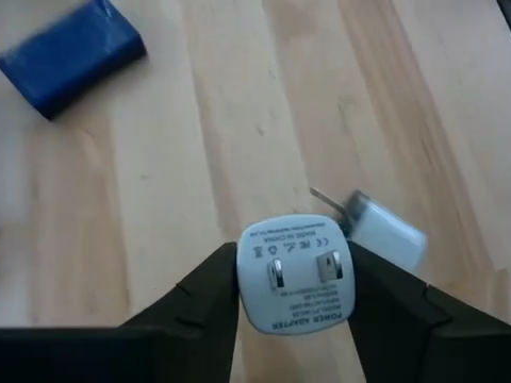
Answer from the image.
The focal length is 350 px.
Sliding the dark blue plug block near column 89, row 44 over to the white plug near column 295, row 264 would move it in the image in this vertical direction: down.
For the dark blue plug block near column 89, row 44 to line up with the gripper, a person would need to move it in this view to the right.
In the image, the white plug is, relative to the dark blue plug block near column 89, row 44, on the right.
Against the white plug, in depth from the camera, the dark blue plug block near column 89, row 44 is farther.
